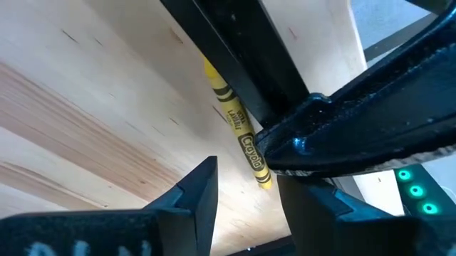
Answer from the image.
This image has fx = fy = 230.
<question>How far would the fingers have to move in a straight line to touch the black frame rail at [235, 57] (millimetres)? Return JSON.</question>
<answer>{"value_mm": 58}</answer>
<question>how far is the yellow crayon at [234, 121] away from the gripper tips
Use millimetres. Return JSON.</question>
<answer>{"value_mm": 25}</answer>
